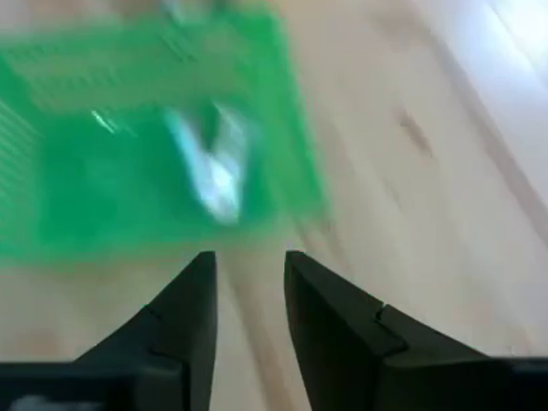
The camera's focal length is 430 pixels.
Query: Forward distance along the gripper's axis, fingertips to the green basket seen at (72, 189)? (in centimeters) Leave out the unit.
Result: 12.7
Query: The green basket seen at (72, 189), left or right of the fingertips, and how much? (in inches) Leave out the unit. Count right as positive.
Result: -3.7
